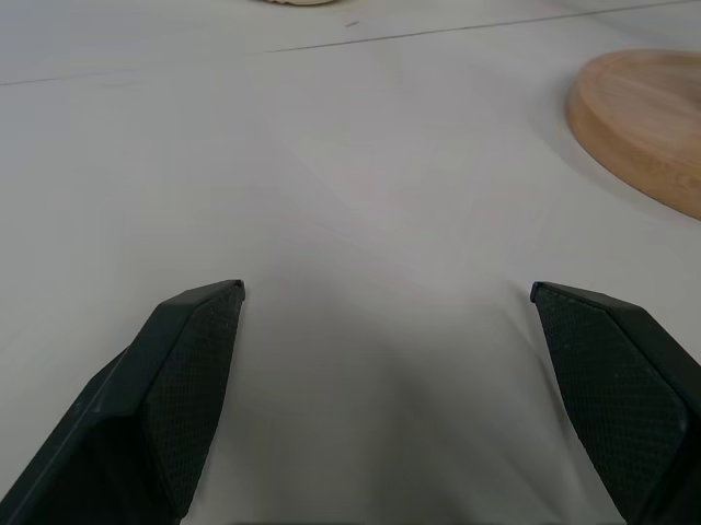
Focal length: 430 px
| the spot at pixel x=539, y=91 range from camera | 203 mm. |
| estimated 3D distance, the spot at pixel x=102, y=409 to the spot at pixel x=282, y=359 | 45 mm. |
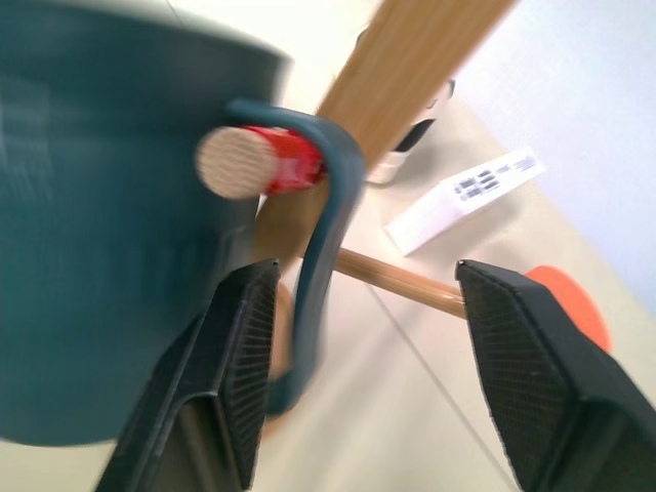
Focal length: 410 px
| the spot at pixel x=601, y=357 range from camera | 63 mm. |
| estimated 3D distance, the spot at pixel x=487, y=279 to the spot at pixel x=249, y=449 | 58 mm. |
